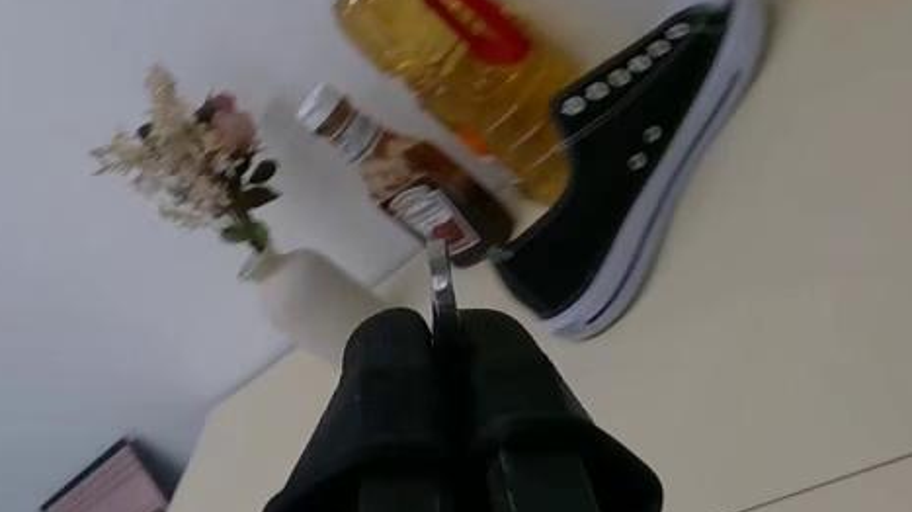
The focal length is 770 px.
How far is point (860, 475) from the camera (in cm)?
27.4
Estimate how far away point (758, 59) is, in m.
0.484
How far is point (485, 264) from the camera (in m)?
0.634
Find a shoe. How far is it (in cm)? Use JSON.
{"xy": [641, 122], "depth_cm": 46.5}
